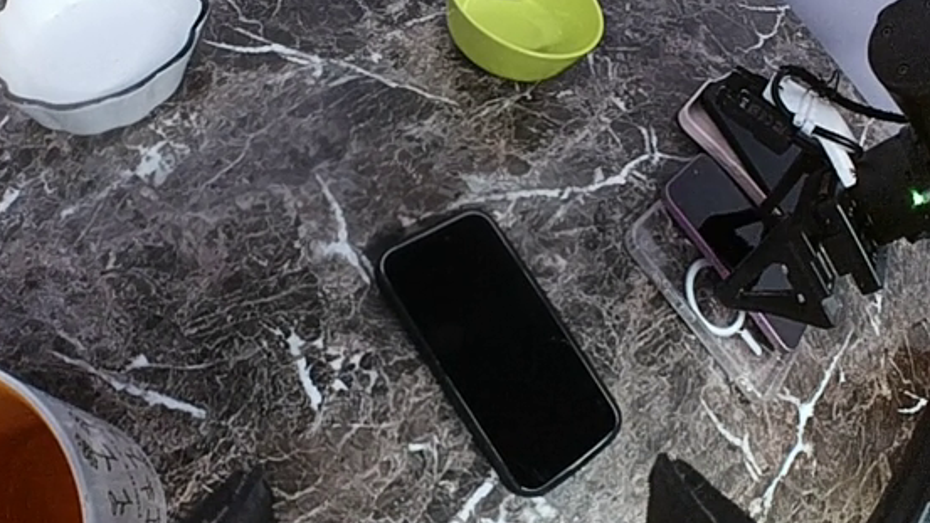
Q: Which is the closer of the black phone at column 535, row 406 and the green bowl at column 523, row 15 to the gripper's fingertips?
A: black phone
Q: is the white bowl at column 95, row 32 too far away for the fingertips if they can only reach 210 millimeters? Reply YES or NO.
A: YES
